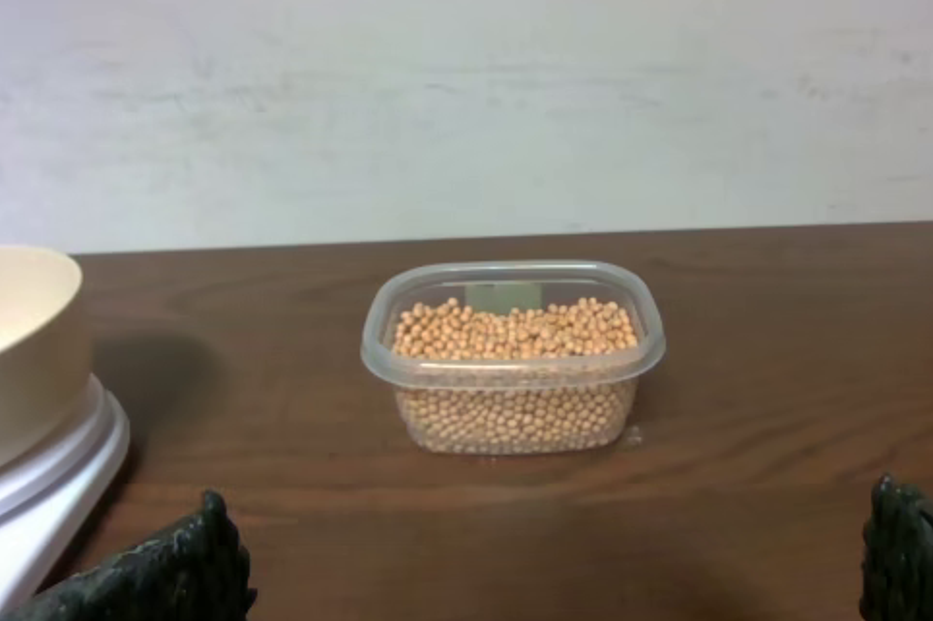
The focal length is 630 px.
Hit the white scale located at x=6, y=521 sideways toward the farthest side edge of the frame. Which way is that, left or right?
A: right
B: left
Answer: A
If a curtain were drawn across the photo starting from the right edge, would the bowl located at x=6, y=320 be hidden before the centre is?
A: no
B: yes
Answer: A
